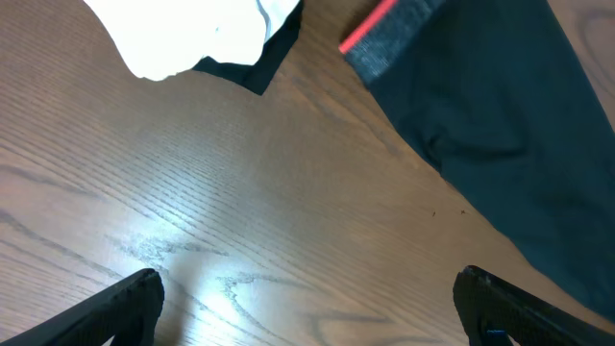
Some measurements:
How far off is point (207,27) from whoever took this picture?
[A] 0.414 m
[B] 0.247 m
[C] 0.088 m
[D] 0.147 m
B
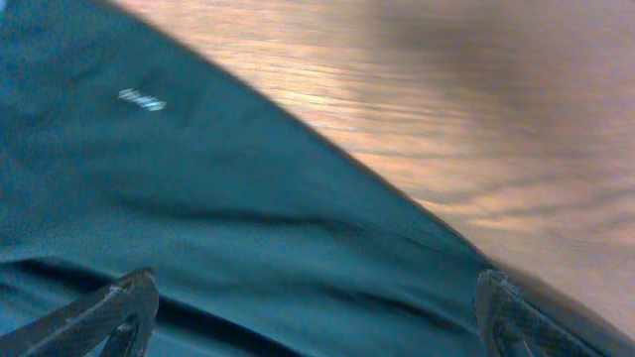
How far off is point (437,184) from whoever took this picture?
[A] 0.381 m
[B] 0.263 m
B
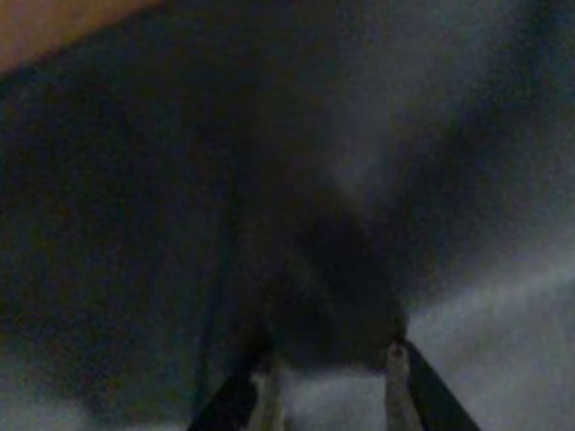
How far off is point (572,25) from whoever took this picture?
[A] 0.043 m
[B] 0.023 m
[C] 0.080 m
C
